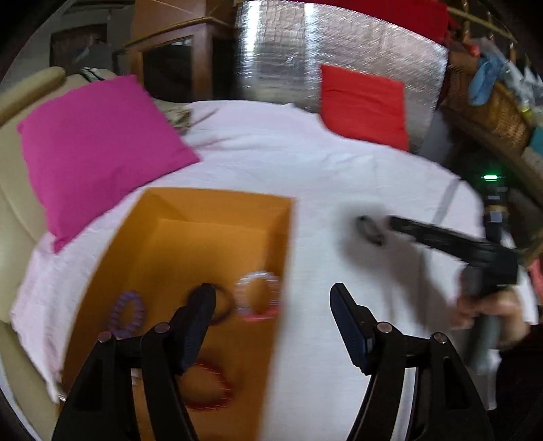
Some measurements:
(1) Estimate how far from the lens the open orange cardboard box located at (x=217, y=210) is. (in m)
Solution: Approx. 0.254 m.
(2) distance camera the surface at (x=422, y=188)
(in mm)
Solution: Approx. 413 mm.
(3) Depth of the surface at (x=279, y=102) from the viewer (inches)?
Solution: Approx. 34.7 in.
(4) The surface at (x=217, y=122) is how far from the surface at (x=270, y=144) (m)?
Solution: Approx. 0.170 m.
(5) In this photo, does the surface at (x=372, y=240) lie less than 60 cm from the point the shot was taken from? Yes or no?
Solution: Yes.
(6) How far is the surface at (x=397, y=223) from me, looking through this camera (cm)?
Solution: Approx. 22.1 cm.
